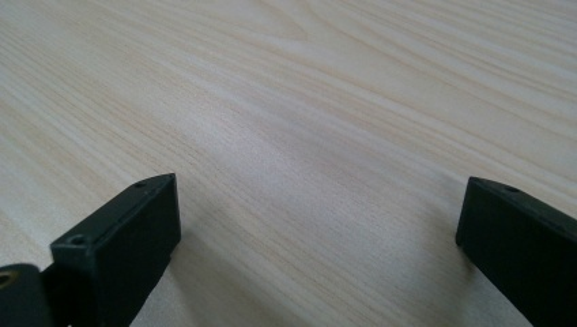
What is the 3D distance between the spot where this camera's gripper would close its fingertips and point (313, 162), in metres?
0.007

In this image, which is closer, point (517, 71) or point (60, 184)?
point (60, 184)

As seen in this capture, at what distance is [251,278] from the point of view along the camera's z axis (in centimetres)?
9.4

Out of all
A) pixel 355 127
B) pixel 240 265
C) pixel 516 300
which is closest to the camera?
pixel 516 300

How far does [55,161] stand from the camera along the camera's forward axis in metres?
0.111

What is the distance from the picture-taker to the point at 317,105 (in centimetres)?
12.4

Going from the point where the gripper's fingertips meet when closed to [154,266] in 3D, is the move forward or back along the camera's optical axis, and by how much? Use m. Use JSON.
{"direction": "back", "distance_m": 0.044}

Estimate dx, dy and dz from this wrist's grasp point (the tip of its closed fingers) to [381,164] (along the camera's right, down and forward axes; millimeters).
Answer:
(27, -6, 0)

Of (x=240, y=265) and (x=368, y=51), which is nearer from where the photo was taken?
(x=240, y=265)

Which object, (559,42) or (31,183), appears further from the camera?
(559,42)

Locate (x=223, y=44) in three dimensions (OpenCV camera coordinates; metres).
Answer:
(-0.030, -0.056, 0.140)

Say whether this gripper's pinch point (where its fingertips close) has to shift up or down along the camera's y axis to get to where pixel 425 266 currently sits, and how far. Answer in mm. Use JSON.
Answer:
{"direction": "down", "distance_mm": 27}

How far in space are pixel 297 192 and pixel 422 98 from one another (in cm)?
6.9

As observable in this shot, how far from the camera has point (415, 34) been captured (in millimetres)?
144

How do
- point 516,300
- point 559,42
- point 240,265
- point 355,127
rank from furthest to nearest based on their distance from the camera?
point 559,42 > point 355,127 > point 240,265 > point 516,300

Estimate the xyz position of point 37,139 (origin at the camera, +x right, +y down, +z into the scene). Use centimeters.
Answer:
(-9.9, -0.9, 11.6)

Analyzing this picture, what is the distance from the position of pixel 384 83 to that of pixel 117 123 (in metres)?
0.114

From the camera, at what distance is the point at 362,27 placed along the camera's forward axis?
0.146 m

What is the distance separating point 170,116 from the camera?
0.121 m

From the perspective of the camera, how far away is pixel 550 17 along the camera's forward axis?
0.150 metres

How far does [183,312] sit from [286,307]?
3.2 cm

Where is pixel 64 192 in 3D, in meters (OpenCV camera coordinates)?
(-0.081, 0.011, 0.106)

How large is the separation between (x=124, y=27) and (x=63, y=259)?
13.4 cm

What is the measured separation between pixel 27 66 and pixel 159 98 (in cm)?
6.6

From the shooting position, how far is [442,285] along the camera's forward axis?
9.4cm

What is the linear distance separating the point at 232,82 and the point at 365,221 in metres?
0.080

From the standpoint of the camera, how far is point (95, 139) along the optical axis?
11.6 centimetres
